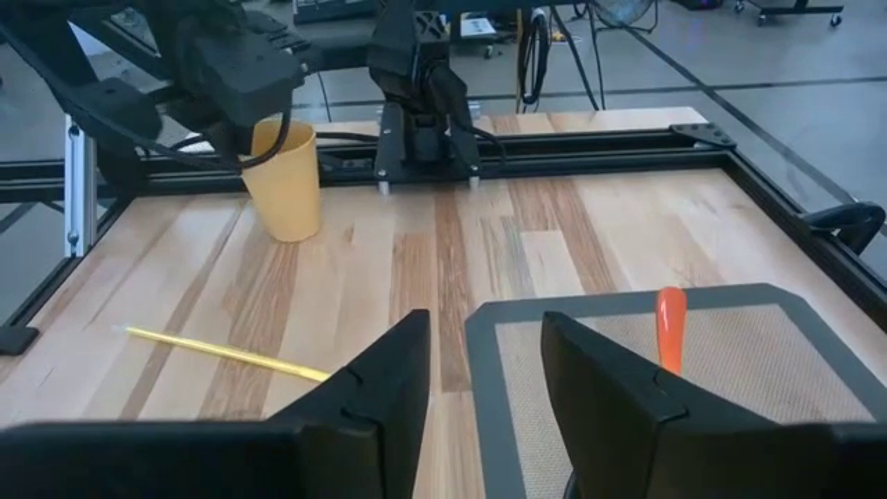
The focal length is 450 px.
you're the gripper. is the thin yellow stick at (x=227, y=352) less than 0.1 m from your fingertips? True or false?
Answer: false
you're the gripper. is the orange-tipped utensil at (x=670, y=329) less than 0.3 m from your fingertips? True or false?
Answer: true
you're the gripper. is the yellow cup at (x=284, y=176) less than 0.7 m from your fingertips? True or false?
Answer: true
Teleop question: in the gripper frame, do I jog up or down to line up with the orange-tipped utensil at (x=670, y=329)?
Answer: down
